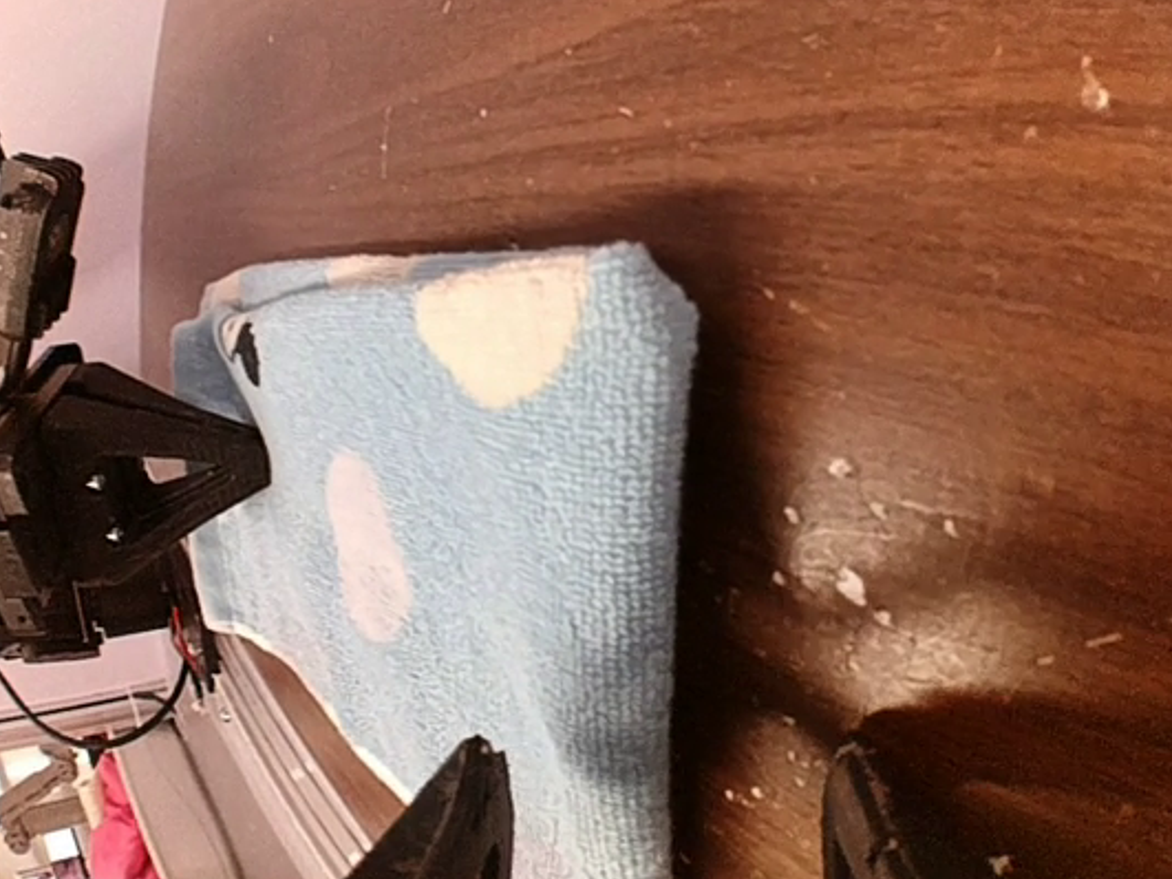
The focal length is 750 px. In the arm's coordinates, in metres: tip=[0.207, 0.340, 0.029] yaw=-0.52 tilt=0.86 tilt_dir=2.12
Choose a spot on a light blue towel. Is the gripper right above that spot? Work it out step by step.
Light blue towel: pixel (453, 555)
Going straight down, the gripper lands at: (750, 727)
Error right in the image ≈ -0.060 m
Error up in the image ≈ 0.019 m
Image right, in the arm's axes = (cos(yaw), sin(yaw)) = (cos(-0.52), sin(-0.52)) = (0.868, -0.497)
Image up, in the arm's axes = (-sin(yaw), cos(yaw)) = (0.497, 0.868)
Move = error right · image right + error up · image up = -0.060 · (0.868, -0.497) + 0.019 · (0.497, 0.868) = (-0.043, 0.046) m
Goal = tip + move = (0.207, 0.340) + (-0.043, 0.046) = (0.164, 0.386) m
Distance to move = √((-0.043)² + 0.046²) = 0.063 m
Lined up (within 0.02 m)? 0.063 ≥ 0.02, so no
